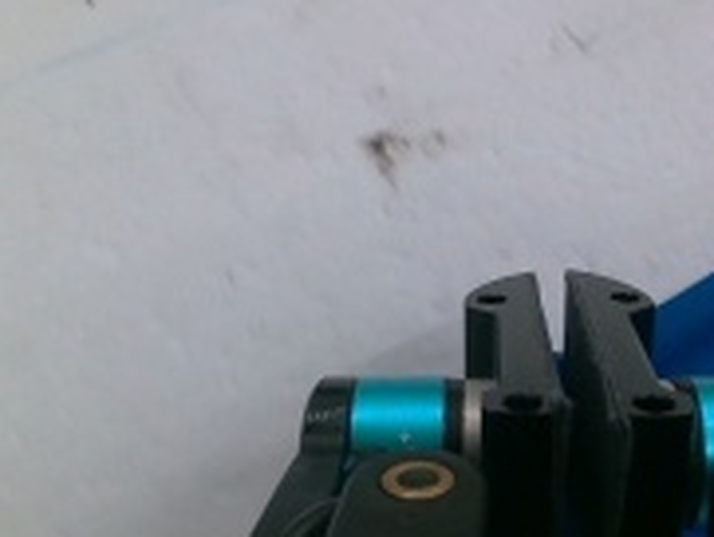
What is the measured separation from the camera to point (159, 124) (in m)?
0.14

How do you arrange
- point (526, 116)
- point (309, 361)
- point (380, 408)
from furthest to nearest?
point (526, 116) > point (309, 361) > point (380, 408)

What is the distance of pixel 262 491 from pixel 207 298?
2.9cm

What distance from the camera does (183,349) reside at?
12.1 centimetres

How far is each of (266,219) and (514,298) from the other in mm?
48

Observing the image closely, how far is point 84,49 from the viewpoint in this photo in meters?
0.15

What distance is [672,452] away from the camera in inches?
2.92

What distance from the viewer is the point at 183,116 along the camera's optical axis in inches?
5.56

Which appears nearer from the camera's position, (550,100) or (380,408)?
(380,408)

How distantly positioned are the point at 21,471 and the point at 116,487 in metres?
0.01

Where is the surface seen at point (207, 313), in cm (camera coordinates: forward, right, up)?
(12.3, -2.0, -0.7)

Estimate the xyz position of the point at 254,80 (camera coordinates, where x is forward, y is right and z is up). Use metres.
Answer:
(0.145, -0.016, 0.030)

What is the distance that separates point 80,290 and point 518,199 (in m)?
0.07

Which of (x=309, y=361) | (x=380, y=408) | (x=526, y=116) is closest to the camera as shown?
(x=380, y=408)

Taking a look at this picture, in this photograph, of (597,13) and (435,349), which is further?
(597,13)

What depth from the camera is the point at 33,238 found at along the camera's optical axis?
0.427 feet

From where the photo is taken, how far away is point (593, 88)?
0.14 m

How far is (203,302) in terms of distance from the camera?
0.12 meters

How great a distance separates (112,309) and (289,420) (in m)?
0.03

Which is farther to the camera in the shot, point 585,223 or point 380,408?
point 585,223

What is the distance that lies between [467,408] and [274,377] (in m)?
0.04

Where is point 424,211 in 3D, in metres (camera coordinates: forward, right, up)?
(0.131, 0.011, 0.009)

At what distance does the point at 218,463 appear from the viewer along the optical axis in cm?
11.2
